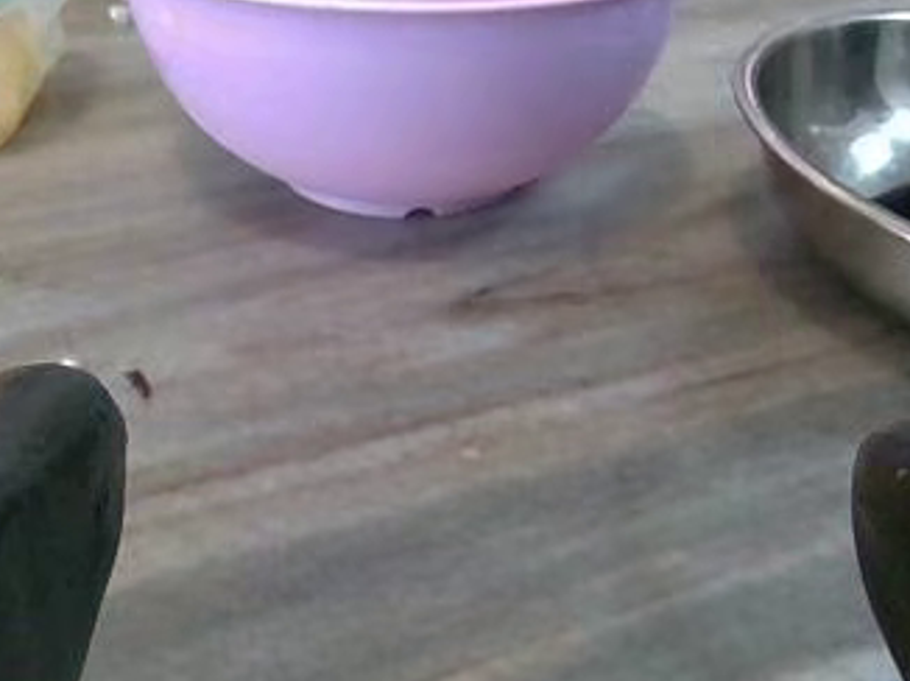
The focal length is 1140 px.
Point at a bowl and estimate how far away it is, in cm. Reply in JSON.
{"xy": [403, 26], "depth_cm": 21.5}
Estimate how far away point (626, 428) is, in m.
0.21
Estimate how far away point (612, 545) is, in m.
0.18
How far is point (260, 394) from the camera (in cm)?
21.8
